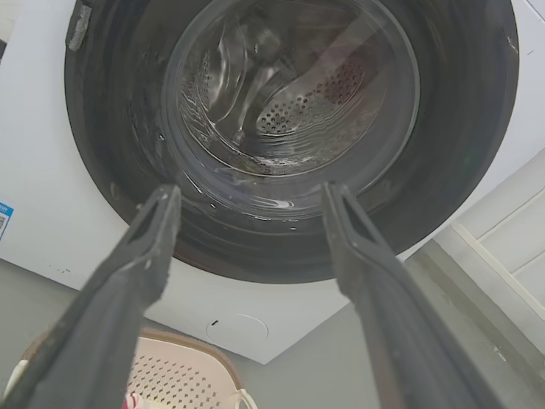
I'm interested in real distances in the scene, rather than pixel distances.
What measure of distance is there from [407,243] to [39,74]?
1.644ft

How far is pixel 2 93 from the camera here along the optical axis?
1.301ft

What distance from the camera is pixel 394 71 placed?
1.396 feet

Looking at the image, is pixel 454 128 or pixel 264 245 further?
pixel 264 245

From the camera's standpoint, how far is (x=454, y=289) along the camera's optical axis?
1.765 metres

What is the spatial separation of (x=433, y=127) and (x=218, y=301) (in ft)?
1.413

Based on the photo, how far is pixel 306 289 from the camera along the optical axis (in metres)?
0.617

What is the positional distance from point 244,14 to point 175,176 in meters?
0.215

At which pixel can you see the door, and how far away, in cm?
(105, 100), 38.2 cm

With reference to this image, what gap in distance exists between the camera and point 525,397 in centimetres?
150.4

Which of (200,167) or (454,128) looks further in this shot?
(200,167)

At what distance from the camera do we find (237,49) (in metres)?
0.423

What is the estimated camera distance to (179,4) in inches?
13.71

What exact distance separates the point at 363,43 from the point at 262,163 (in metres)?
0.214

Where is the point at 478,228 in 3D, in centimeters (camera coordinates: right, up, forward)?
(102.4, -11.8, 185.6)

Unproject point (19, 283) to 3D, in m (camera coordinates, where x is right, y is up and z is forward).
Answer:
(-0.410, -0.128, 0.576)

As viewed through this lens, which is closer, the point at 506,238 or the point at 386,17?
the point at 386,17

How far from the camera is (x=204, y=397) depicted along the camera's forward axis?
566 mm
